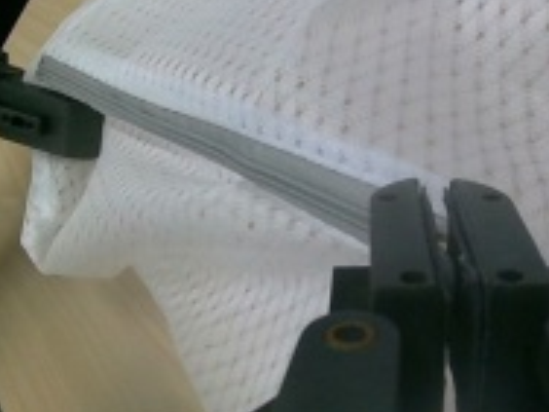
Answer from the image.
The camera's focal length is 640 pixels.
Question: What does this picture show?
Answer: Dark robot grippers are holding a white mesh fabric item along its grey strip, above a light wooden surface.

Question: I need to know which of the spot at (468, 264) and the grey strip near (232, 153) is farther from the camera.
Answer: the grey strip near (232, 153)

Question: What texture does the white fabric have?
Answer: It has a mesh texture with rows of small holes.

